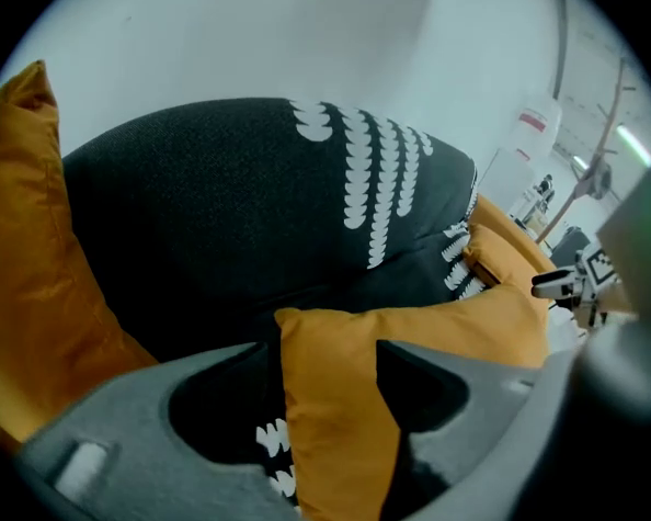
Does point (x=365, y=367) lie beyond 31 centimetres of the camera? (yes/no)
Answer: no
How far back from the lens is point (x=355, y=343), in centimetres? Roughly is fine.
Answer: about 15 centimetres
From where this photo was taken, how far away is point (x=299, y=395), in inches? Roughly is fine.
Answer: about 5 inches
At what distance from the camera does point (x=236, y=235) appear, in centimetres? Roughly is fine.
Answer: about 18 centimetres
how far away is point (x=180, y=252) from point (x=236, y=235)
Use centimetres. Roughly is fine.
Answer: about 7 centimetres
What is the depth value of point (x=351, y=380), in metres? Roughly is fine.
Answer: about 0.12 metres
